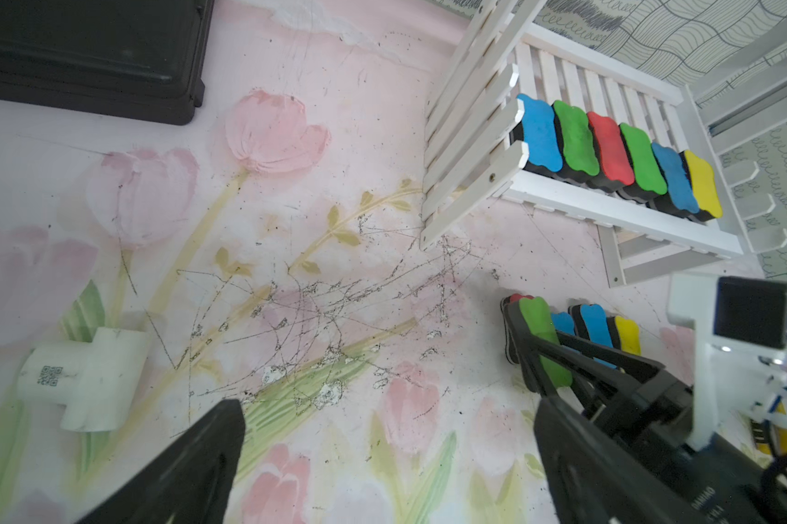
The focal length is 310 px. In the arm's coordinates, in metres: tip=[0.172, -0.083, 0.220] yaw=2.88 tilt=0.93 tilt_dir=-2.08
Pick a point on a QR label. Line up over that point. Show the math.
QR label: pixel (50, 373)
Where the gripper would land: (318, 398)
Error right in the picture ~ -0.176 m
Error up in the picture ~ 0.017 m
Picture right, in the arm's axes = (cos(yaw), sin(yaw)) = (cos(2.88), sin(2.88)) = (-0.966, 0.259)
Picture up, in the arm's axes = (-sin(yaw), cos(yaw)) = (-0.259, -0.966)
Move = error right * picture right + error up * picture up = -0.176 * (-0.966, 0.259) + 0.017 * (-0.259, -0.966) = (0.166, -0.062) m
New position = tip + move = (0.172, -0.083) + (0.166, -0.062) = (0.338, -0.145) m
Distance to move = sqrt(0.166**2 + (-0.062)**2) = 0.177 m
Already lined up (within 0.02 m)? 0.177 >= 0.02, so no
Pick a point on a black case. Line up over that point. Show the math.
Black case: pixel (90, 42)
Where the gripper would land: (318, 398)
Error right in the picture ~ -0.214 m
Error up in the picture ~ 0.252 m
Picture right, in the arm's axes = (cos(yaw), sin(yaw)) = (cos(2.88), sin(2.88)) = (-0.966, 0.259)
Picture up, in the arm's axes = (-sin(yaw), cos(yaw)) = (-0.259, -0.966)
Move = error right * picture right + error up * picture up = -0.214 * (-0.966, 0.259) + 0.252 * (-0.259, -0.966) = (0.141, -0.299) m
New position = tip + move = (0.172, -0.083) + (0.141, -0.299) = (0.313, -0.382) m
Distance to move = sqrt(0.141**2 + (-0.299)**2) = 0.331 m
Already lined up (within 0.02 m)? 0.331 >= 0.02, so no
